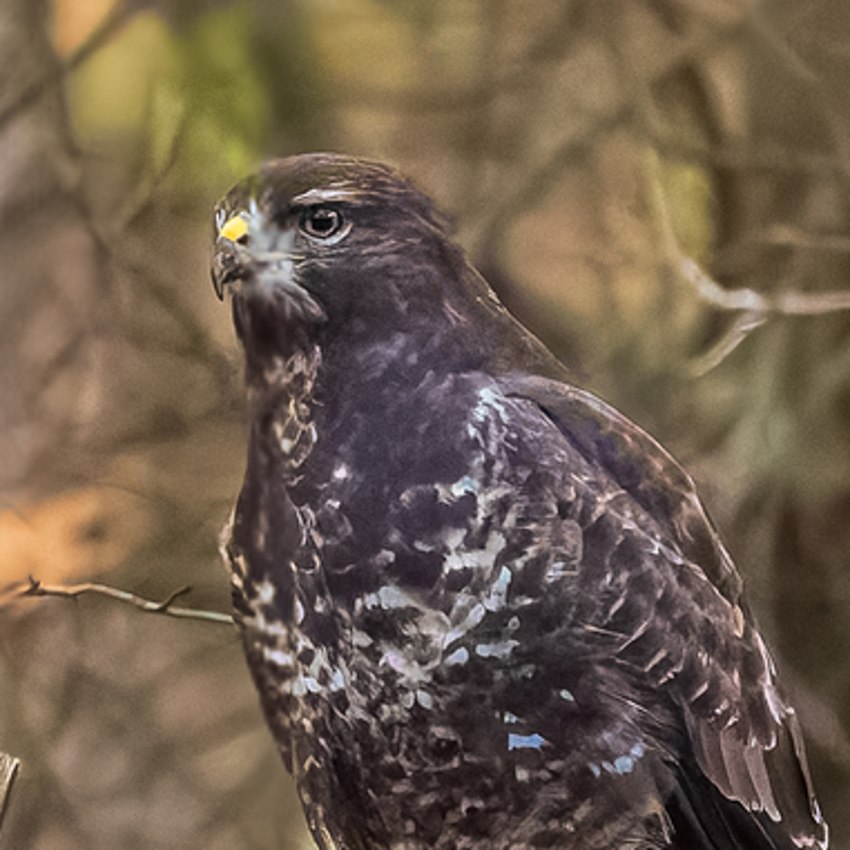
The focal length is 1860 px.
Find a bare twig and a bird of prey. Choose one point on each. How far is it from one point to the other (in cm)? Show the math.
Bare twig: pixel (121, 596), depth ≈ 80.3 cm
Bird of prey: pixel (518, 654), depth ≈ 75.1 cm
Offset across the image ≈ 17.3 cm
Depth offset = 80.3 − 75.1 = 5.2 cm
Total distance = √(offset across the image² + depth offset²) = √(17.3² + 5.2²) = 18.1 cm
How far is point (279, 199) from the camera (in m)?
0.774
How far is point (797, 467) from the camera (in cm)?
78.1
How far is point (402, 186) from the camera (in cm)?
78.0
